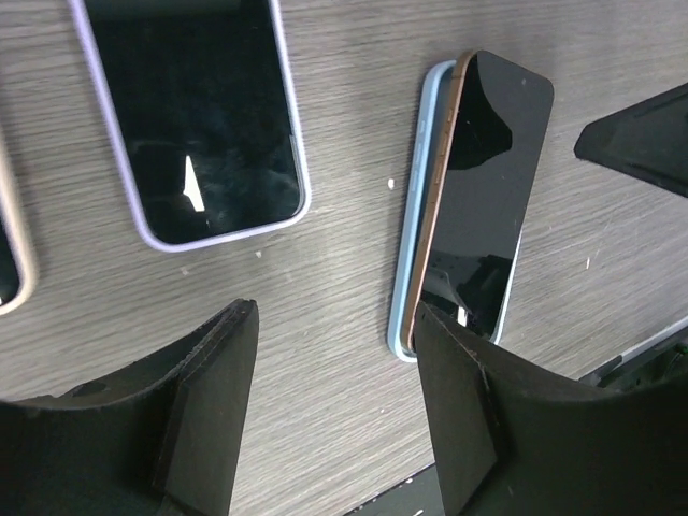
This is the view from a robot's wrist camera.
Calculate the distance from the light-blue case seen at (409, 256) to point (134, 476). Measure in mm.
About 183 mm
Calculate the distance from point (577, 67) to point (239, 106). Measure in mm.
About 228 mm
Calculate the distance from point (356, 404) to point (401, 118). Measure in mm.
About 162 mm
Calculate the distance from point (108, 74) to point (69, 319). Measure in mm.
About 98 mm
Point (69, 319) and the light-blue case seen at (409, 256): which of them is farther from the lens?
The light-blue case seen at (409, 256)
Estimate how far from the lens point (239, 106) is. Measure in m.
About 0.175 m
